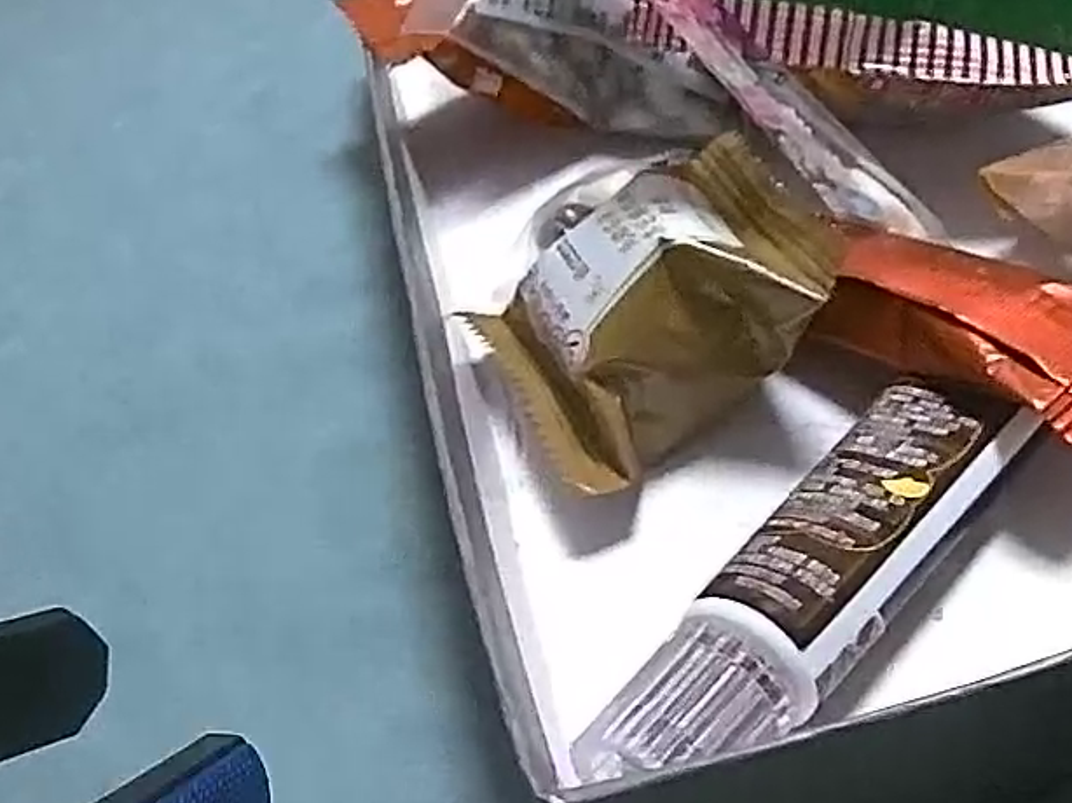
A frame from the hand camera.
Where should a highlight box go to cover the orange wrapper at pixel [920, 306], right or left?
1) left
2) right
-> 2
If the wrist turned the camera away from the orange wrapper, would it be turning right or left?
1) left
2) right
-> 1
